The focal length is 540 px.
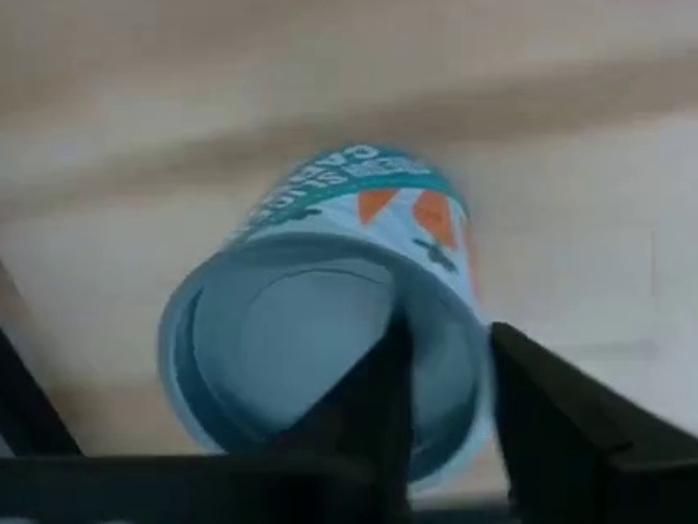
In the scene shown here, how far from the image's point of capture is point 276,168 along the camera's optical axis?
0.15 meters

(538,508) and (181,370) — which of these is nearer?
(538,508)

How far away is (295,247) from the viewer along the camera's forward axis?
0.10m

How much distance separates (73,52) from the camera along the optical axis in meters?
0.14

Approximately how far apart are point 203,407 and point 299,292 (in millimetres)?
29

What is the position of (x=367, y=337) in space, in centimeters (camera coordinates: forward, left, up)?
(10.7, -0.4, -1.5)

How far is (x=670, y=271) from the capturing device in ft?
0.47

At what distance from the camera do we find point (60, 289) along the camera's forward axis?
0.18 meters

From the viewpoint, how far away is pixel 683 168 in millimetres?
130

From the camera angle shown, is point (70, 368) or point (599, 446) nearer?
point (599, 446)

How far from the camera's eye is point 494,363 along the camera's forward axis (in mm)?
94

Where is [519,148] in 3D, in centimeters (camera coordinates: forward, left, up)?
(13.5, -4.4, 2.9)

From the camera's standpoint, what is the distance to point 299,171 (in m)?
0.13

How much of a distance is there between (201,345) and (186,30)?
79 millimetres

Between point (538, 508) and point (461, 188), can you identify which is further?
point (461, 188)

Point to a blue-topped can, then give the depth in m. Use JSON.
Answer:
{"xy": [304, 350], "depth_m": 0.110}

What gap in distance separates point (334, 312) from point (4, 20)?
115 mm

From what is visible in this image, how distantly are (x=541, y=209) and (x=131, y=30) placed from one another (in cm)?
11.5
